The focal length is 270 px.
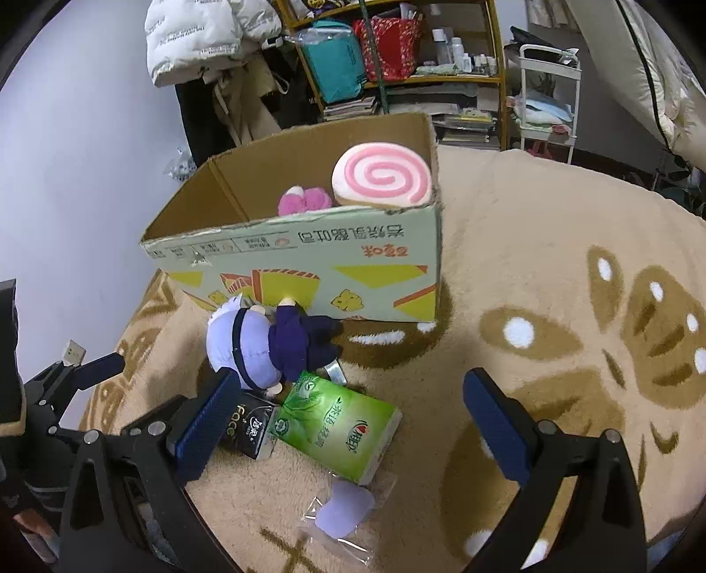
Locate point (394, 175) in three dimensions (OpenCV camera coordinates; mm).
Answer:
(33, -92, 197)

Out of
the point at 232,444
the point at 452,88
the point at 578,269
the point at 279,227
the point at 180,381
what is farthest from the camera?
the point at 452,88

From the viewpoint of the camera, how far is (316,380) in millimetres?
178

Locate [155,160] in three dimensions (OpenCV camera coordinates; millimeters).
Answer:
(-828, -556, 820)

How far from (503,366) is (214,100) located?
3.638 ft

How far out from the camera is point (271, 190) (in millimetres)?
292

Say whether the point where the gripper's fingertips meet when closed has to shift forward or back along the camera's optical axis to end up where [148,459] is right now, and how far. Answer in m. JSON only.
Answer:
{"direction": "back", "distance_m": 0.082}

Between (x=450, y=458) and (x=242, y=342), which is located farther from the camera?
(x=242, y=342)

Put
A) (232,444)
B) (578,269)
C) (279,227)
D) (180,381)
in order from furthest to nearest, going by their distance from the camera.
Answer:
(180,381)
(578,269)
(232,444)
(279,227)

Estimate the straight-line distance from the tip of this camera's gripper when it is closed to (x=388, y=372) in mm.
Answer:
74

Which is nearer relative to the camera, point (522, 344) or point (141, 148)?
point (522, 344)

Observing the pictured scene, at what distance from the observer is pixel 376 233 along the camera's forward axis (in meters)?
0.136

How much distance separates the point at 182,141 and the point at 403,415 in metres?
1.307

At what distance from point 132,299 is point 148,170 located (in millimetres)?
557

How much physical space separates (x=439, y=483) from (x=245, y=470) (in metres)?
0.149

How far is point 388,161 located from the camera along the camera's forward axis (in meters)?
0.195

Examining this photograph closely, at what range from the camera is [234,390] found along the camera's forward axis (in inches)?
3.95

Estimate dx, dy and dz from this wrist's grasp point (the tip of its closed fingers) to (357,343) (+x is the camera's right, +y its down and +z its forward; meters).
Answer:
(0.003, 0.004, 0.087)

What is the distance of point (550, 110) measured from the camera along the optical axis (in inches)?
20.71

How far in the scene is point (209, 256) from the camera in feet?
0.579

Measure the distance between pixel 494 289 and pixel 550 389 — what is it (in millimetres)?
96

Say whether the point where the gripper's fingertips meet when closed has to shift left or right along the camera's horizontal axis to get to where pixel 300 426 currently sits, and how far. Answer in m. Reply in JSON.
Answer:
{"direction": "left", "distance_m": 0.034}

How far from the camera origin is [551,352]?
0.535 ft

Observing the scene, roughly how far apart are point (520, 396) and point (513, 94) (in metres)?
0.990

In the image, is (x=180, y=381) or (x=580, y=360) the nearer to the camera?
(x=580, y=360)

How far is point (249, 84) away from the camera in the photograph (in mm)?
750

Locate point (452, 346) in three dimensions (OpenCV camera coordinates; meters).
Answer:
(0.075, 0.040, 0.191)
